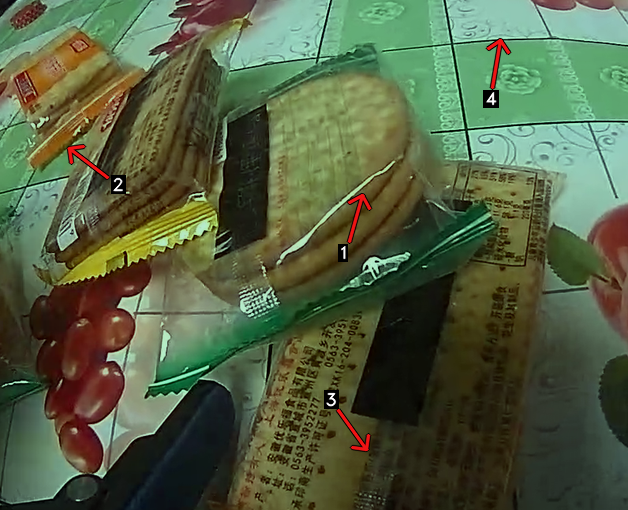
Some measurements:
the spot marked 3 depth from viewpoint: 9 cm
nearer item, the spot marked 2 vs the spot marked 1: The spot marked 1
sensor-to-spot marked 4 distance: 19 cm
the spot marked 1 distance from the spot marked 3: 5 cm
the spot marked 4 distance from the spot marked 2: 21 cm
